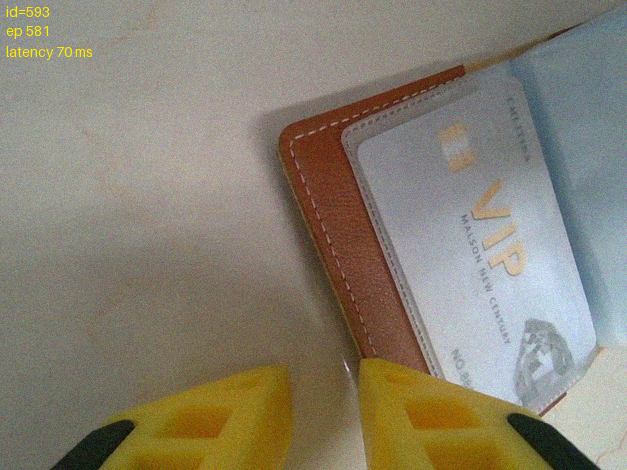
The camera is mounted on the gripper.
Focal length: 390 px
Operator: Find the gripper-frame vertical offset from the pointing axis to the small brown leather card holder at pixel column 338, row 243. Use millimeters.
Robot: Should be 31 mm up.
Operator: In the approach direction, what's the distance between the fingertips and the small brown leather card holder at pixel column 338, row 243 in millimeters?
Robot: Roughly 10 mm ahead of the tips.
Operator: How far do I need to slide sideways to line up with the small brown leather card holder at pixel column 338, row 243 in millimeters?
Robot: Best guess: 4 mm to the right.
